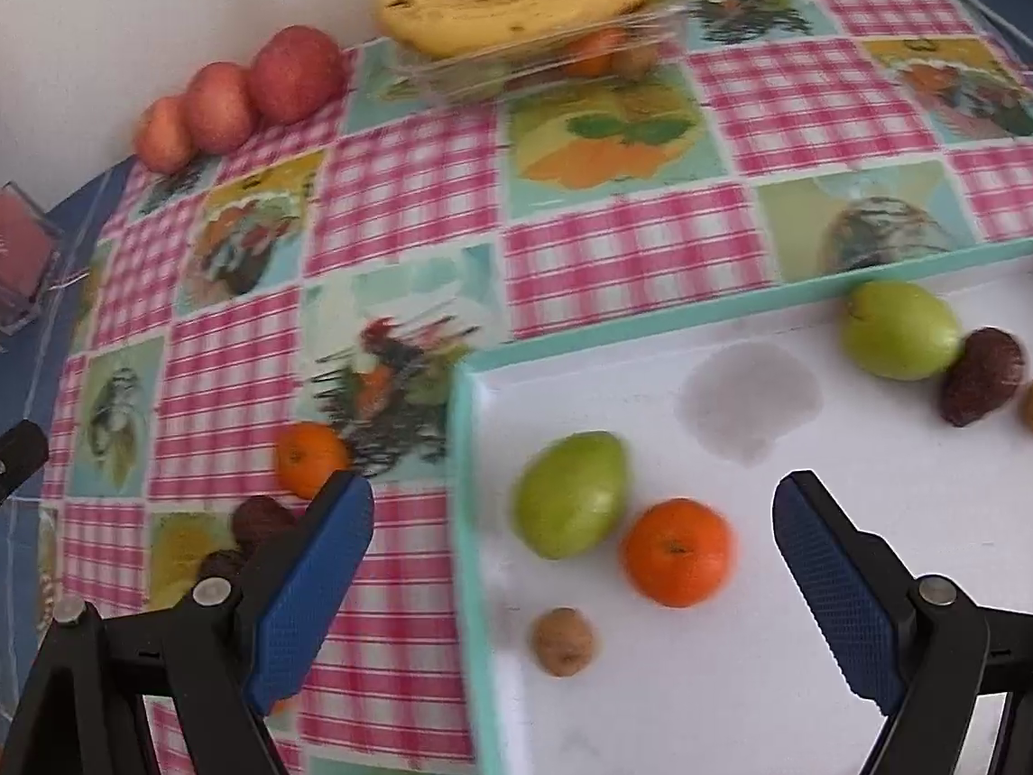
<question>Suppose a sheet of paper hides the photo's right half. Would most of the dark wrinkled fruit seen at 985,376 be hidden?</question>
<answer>yes</answer>
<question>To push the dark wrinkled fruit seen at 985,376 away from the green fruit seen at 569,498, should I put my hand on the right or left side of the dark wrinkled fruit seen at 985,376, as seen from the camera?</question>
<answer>left</answer>
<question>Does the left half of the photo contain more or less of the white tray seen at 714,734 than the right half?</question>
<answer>less</answer>
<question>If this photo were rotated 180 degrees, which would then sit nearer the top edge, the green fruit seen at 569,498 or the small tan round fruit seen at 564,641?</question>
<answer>the small tan round fruit</answer>
